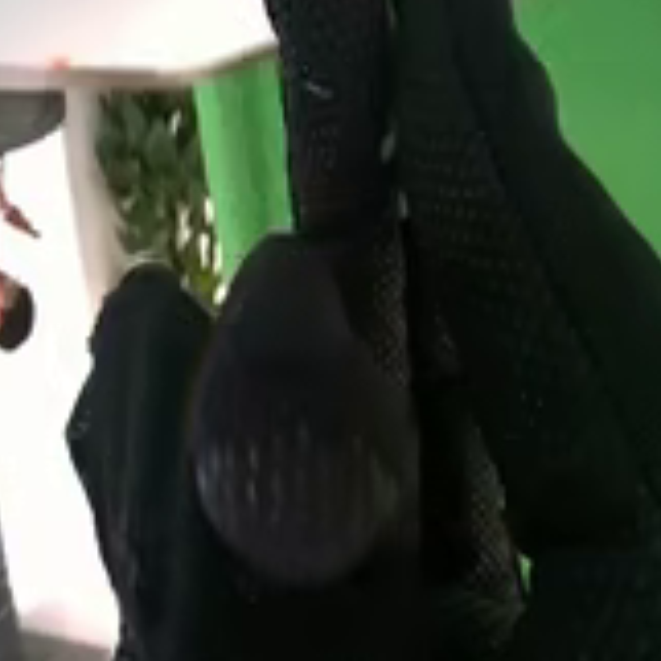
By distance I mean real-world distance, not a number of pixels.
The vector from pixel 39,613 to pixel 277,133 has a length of 2.80m.
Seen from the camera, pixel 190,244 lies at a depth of 2.80m.
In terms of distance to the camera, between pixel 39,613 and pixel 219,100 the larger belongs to pixel 39,613.
